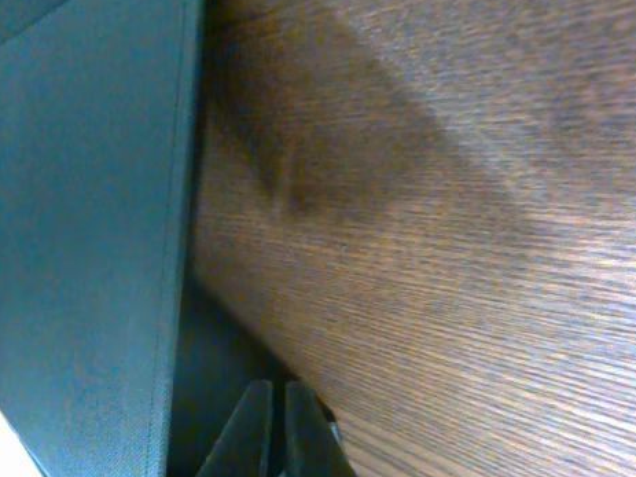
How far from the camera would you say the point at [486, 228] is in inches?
approximately 4.0 inches

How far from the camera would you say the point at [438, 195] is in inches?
approximately 4.1 inches

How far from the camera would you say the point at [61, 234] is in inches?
approximately 6.1 inches

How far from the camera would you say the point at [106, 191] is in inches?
approximately 5.2 inches

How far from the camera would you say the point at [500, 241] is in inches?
approximately 4.0 inches

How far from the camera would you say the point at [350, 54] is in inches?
approximately 4.1 inches

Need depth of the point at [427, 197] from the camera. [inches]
approximately 4.2 inches

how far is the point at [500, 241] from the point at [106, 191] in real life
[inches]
approximately 4.3 inches

